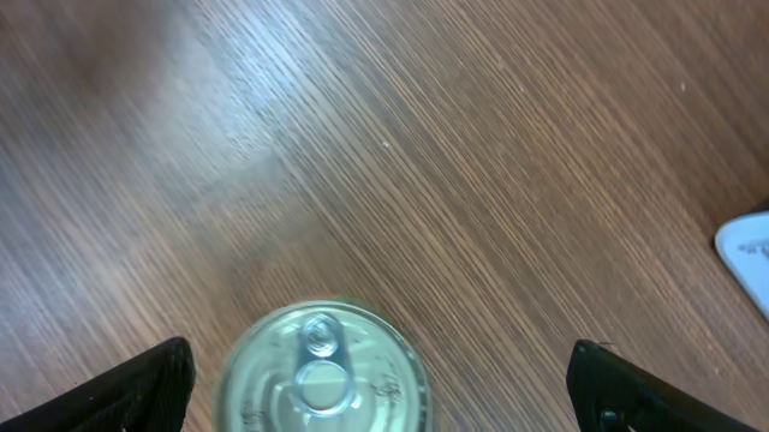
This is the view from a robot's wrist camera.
Question: How far away along the pointing direction is the metal can at [325, 370] from the gripper fingertips? Tell me briefly.
Answer: 3.4 centimeters forward.

Question: sideways + vertical offset from gripper axis to the metal can at [325, 370]
Tell me briefly.
Answer: About 2.1 centimeters left and 4.0 centimeters down.

